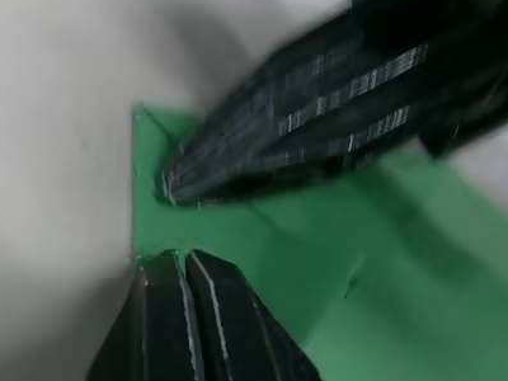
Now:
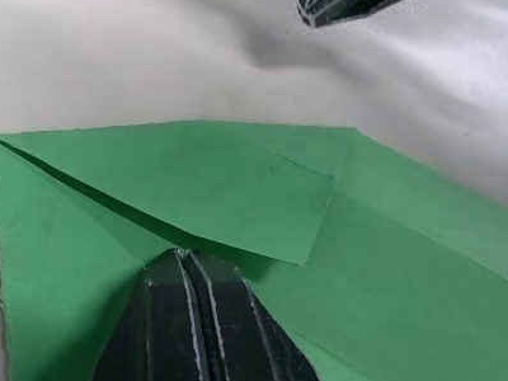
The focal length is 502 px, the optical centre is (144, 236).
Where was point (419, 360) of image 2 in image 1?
[452, 355]
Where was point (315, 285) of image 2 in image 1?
[376, 276]
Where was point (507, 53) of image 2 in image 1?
out of view
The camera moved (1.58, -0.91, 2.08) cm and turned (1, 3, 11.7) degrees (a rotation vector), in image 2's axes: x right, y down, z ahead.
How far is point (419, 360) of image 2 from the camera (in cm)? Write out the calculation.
Same point in image 1: (452, 355)
Lens distortion: too large to triangulate
Estimated depth ≈ 9.8 cm
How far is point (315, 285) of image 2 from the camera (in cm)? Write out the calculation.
Same point in image 1: (376, 276)
Lens distortion: small
With the camera's turn undone = (376, 276) rotated by (-1, -3, -11.7) degrees = (349, 240)
Parallax in y = 240 - 285 = -45 px
Pixels from centre = 240 - 236 = 4 px
Depth = (focal length * move down - pixels from centre * move ahead) / parallax = (502 * (-0.91) - 4 * 2.08) / (-45) = (-456.82 - 8.32) / (-45) = -465.14 / (-45) = 10.3 cm
